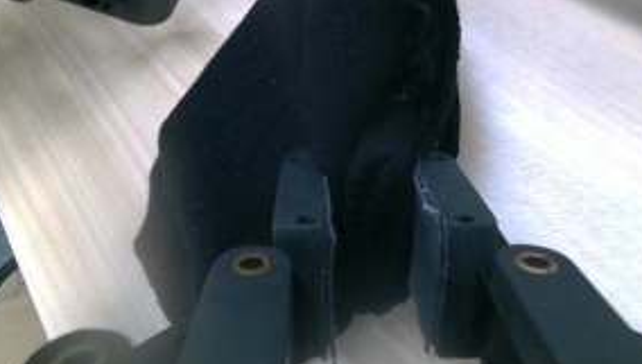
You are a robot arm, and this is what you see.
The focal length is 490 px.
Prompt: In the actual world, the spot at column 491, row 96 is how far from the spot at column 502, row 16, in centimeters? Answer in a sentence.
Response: The spot at column 491, row 96 and the spot at column 502, row 16 are 2.5 cm apart.

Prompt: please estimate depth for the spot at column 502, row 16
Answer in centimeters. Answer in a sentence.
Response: The spot at column 502, row 16 has a depth from the camera of 13.6 cm.

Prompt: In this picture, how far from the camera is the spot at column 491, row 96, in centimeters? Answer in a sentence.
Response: The distance from the camera to the spot at column 491, row 96 is 13.0 cm.

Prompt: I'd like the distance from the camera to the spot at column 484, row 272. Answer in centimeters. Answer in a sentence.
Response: In this image, the depth of the spot at column 484, row 272 is roughly 7.5 cm.

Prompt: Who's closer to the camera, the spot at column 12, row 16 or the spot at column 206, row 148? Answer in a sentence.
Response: Between the spot at column 12, row 16 and the spot at column 206, row 148, the one closer to the camera is the spot at column 206, row 148.

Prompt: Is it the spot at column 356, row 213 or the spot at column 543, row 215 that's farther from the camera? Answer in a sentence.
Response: In terms of distance to the camera, between the spot at column 356, row 213 and the spot at column 543, row 215 the larger belongs to the spot at column 543, row 215.

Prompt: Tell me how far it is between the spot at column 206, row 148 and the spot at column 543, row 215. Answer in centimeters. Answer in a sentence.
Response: The vector from the spot at column 206, row 148 to the spot at column 543, row 215 has a length of 8.0 cm.

